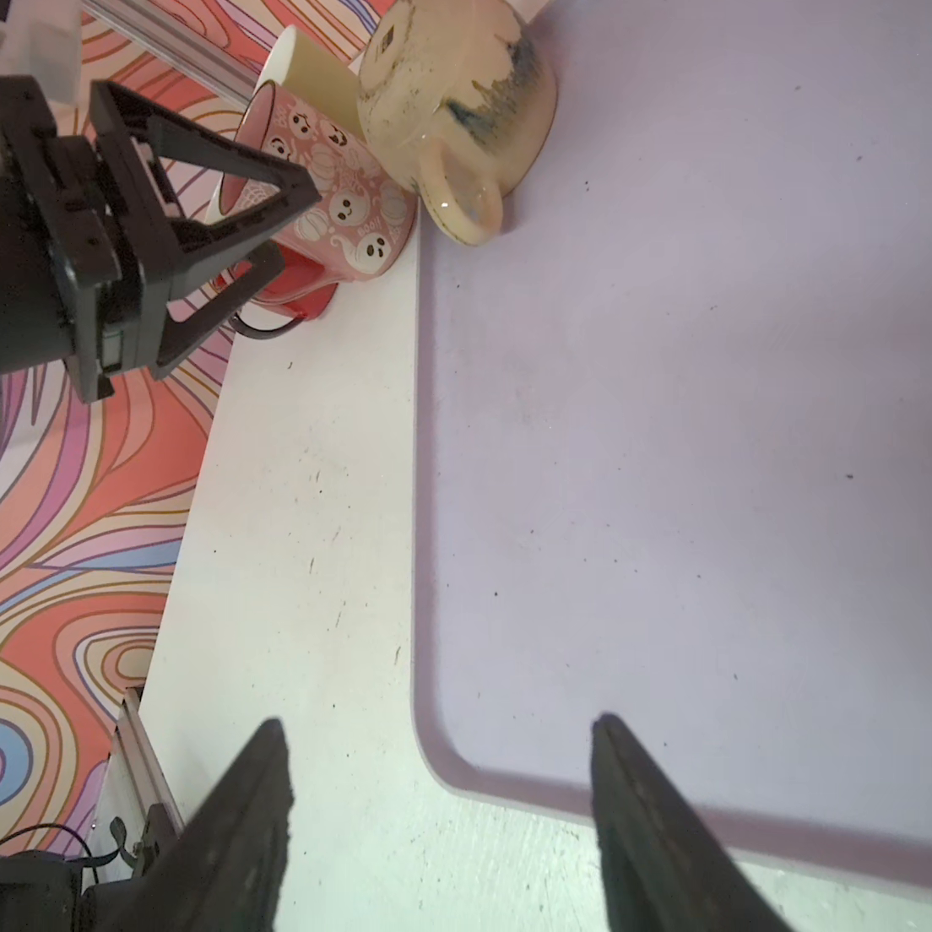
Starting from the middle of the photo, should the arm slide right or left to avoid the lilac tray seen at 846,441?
left

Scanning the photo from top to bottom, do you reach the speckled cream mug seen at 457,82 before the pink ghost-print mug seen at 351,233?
yes

